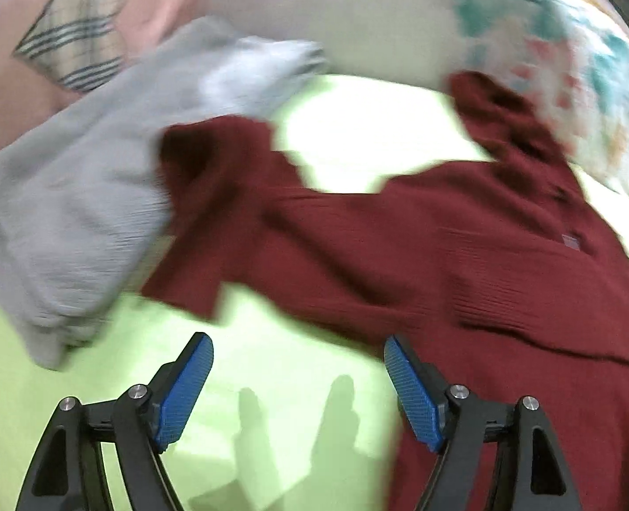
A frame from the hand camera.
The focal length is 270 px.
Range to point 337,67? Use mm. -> 380 millimetres
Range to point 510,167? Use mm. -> 235 millimetres
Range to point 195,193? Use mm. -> 173 millimetres
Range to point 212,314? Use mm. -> 156 millimetres
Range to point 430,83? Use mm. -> 354 millimetres
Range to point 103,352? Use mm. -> 135 millimetres
